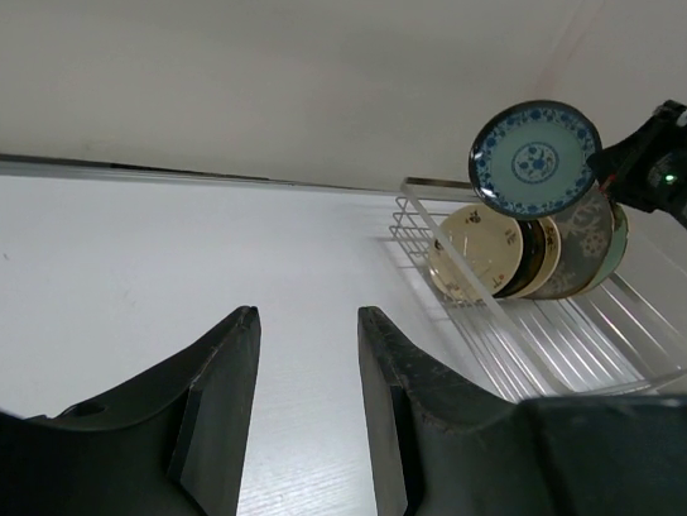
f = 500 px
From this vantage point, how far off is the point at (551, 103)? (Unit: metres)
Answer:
About 0.593 m.
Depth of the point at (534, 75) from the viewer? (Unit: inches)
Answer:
37.6 in or so.
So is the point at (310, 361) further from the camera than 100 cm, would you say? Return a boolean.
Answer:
false
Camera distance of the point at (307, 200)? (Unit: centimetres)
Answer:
83.2 cm, roughly.
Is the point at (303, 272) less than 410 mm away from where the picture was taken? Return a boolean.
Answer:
false
